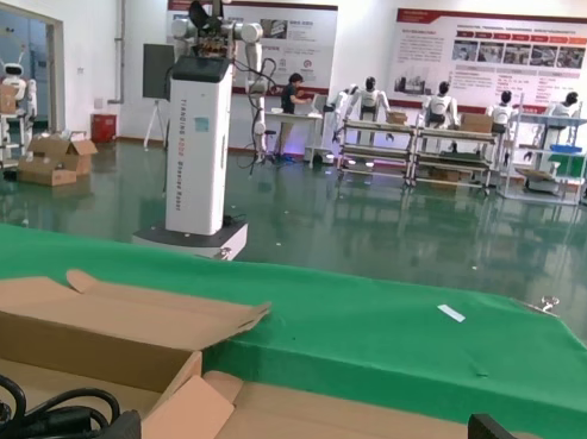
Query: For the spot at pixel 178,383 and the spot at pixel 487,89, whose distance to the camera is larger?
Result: spot at pixel 487,89
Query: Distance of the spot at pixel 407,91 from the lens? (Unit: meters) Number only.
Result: 6.43
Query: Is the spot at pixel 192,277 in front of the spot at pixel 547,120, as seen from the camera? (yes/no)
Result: yes
